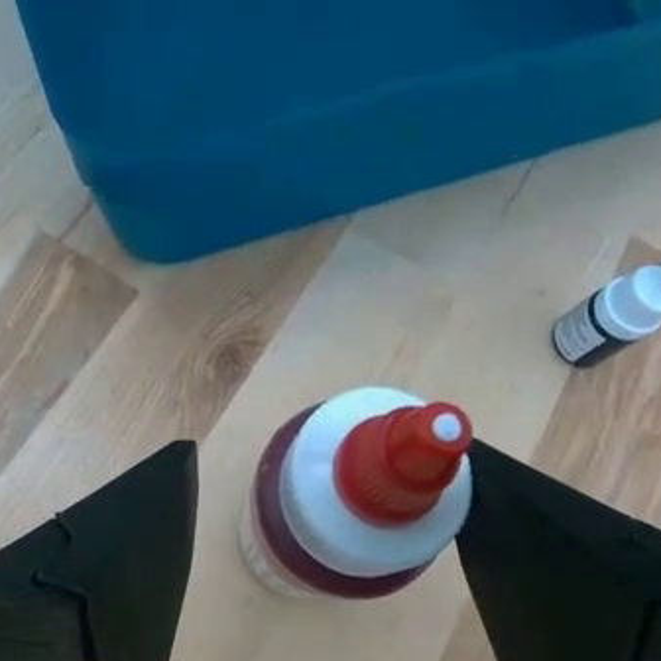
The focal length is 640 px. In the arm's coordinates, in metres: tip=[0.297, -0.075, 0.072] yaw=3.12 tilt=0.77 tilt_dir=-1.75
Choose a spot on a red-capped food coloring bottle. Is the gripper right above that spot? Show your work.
Red-capped food coloring bottle: pixel (355, 498)
Where the gripper would land: (329, 471)
Gap right in the picture ≈ 0.000 m
Gap up in the picture ≈ -0.008 m
Picture right, in the arm's axes = (cos(yaw), sin(yaw)) = (cos(3.12), sin(3.12)) = (-1.000, 0.022)
Picture up, in the arm's axes = (-sin(yaw), cos(yaw)) = (-0.022, -1.000)
Move = gap right * picture right + gap up * picture up = 0.000 * (-1.000, 0.022) + (-0.008) * (-0.022, -1.000) = (0.000, 0.008) m
Target = tip + move = (0.297, -0.075) + (0.000, 0.008) = (0.297, -0.067) m
Length of the move = sqrt(0.000^2 + 0.008^2) = 0.008 m
Lined up (within 0.02 m)? 0.008 < 0.02, so yes
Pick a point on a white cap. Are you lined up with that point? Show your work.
White cap: pixel (618, 313)
Where the gripper would land: (329, 471)
Gap right in the picture ≈ 0.097 m
Gap up in the picture ≈ 0.058 m
Picture right, in the arm's axes = (cos(yaw), sin(yaw)) = (cos(3.12), sin(3.12)) = (-1.000, 0.022)
Picture up, in the arm's axes = (-sin(yaw), cos(yaw)) = (-0.022, -1.000)
Move = gap right * picture right + gap up * picture up = 0.097 * (-1.000, 0.022) + 0.058 * (-0.022, -1.000) = (-0.098, -0.056) m
Target = tip + move = (0.297, -0.075) + (-0.098, -0.056) = (0.199, -0.131) m
Length of the move = sqrt((-0.098)^2 + (-0.056)^2) = 0.113 m
Lined up (within 0.02 m)? 0.113 >= 0.02, so no
